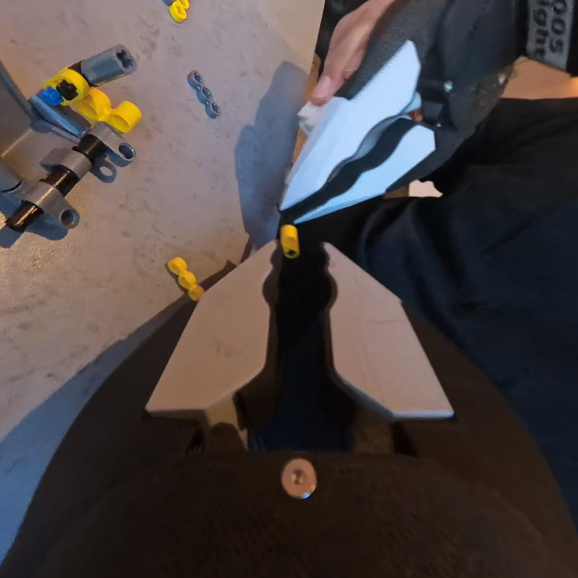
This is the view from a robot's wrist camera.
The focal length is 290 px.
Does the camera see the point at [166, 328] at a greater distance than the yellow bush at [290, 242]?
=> Nope.
